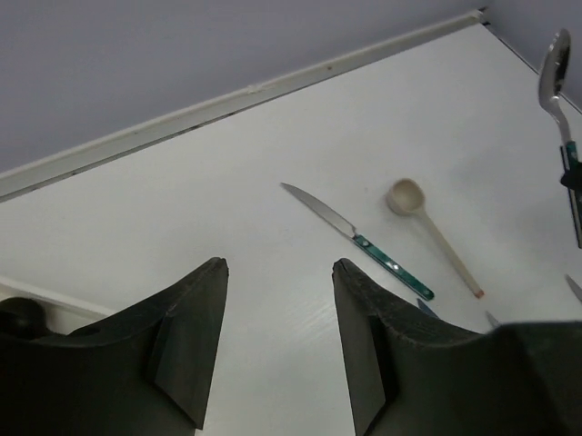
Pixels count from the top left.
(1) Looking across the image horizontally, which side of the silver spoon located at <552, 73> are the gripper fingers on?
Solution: left
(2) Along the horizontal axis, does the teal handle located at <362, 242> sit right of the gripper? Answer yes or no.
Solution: yes
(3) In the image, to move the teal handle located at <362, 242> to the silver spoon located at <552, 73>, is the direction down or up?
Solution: up
